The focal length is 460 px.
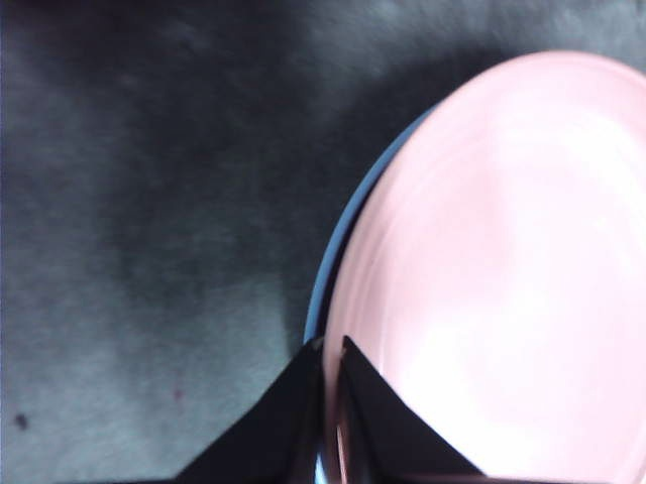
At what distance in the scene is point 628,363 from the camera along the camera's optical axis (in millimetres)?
199

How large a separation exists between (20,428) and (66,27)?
0.384 feet

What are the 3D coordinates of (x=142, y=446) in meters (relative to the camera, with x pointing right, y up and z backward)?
(-0.058, -0.063, -0.141)

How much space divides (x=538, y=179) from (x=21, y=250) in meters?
0.18

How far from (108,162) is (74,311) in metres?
0.04

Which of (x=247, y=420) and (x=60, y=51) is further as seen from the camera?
(x=60, y=51)

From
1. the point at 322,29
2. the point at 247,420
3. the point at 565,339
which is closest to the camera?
the point at 247,420

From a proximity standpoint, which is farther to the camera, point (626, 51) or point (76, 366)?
point (626, 51)

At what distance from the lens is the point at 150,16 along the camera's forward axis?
141 mm

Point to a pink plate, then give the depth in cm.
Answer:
(504, 273), 18.0 cm

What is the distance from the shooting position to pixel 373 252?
15.4 cm

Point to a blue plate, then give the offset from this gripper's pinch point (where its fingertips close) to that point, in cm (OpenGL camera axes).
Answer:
(326, 281), offset (-0.2, 1.8, -1.2)

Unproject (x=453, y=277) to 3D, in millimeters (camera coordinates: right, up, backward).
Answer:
(46, -13, -172)

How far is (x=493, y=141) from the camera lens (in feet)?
0.57

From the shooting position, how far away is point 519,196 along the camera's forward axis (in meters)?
0.18

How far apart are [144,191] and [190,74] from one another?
40 mm

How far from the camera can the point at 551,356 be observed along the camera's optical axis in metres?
0.19

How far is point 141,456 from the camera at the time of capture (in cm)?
14.1

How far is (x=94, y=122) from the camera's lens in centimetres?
13.7
